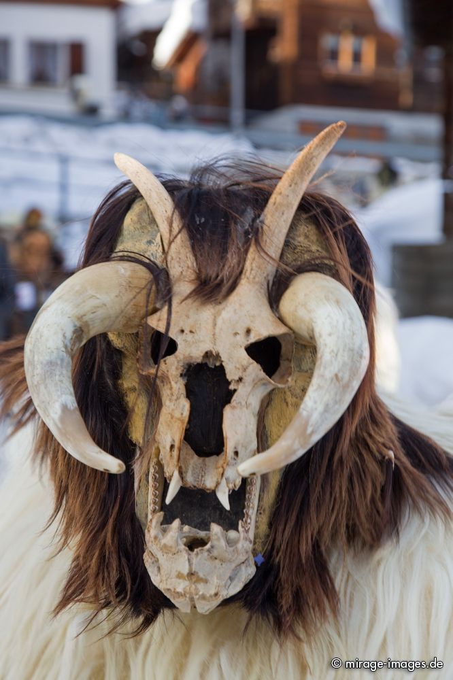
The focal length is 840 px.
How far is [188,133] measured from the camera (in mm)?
6996

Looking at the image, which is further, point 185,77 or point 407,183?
point 185,77

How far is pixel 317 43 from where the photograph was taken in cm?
2078

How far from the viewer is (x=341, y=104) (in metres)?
20.6

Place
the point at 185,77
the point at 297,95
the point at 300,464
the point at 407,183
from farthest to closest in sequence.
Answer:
the point at 185,77
the point at 297,95
the point at 407,183
the point at 300,464

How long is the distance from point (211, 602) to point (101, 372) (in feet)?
1.68

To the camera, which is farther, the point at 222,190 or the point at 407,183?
the point at 407,183

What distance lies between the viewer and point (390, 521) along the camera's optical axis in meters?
1.80

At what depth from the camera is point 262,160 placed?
2070 millimetres

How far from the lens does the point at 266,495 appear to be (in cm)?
161

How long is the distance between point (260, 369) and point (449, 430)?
94 cm

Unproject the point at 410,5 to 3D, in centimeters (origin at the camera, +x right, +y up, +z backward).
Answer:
(144, 261, -660)

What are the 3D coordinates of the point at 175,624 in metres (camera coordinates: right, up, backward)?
(-0.11, -0.59, -1.76)

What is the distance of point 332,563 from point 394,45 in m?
21.8

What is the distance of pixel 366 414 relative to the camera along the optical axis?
5.61ft

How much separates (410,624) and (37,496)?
95cm

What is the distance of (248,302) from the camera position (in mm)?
1527

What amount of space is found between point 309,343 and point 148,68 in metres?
27.6

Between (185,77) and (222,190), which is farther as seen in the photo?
(185,77)

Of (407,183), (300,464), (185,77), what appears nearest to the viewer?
(300,464)

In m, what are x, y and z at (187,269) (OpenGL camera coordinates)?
(-0.07, 0.13, -1.58)

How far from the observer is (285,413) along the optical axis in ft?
5.24

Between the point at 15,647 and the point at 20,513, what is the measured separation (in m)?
0.36
